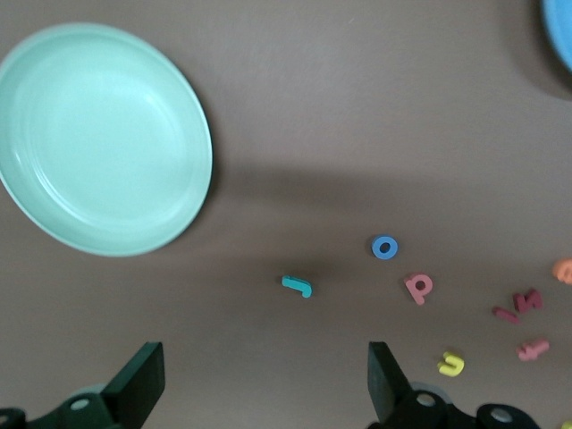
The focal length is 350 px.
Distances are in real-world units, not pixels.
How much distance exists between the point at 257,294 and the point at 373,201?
0.153 metres

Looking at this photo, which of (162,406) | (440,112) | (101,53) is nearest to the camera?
(101,53)

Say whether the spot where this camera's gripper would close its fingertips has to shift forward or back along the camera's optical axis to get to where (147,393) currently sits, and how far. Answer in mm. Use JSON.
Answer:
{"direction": "back", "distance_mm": 32}

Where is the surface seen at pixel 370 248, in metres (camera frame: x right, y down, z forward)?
(0.083, 0.030, 0.353)

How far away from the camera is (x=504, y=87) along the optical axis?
30.9cm

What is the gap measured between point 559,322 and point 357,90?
330 mm

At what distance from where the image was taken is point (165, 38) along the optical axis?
29.9cm

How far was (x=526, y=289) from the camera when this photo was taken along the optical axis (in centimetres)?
36.2

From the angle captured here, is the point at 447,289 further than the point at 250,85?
Yes

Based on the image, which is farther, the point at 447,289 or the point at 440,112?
the point at 447,289

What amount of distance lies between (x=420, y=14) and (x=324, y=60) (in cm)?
8.9

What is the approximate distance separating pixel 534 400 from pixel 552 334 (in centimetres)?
8.9

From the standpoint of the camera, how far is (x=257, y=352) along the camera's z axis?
1.267 feet

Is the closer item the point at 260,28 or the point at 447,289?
the point at 260,28

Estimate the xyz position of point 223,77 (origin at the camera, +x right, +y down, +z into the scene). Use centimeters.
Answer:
(-5.8, -12.6, 30.8)

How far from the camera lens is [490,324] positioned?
0.375m

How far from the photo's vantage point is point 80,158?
323 mm

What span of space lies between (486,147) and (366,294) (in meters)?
0.186

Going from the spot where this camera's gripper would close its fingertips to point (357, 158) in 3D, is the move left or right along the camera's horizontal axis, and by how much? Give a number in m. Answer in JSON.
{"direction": "right", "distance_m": 0.075}

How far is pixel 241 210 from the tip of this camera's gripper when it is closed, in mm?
195

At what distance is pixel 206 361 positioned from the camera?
1.278 ft

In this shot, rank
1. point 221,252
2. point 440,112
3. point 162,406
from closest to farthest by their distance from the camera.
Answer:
point 440,112 → point 221,252 → point 162,406

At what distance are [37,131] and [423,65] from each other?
1.156 feet

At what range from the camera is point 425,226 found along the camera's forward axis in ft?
1.135

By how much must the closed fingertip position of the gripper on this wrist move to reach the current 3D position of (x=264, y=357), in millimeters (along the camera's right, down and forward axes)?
(-16, 93, 223)

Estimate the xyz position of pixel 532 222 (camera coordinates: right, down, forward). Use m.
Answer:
(0.243, 0.004, 0.343)

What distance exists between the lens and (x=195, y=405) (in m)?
0.406
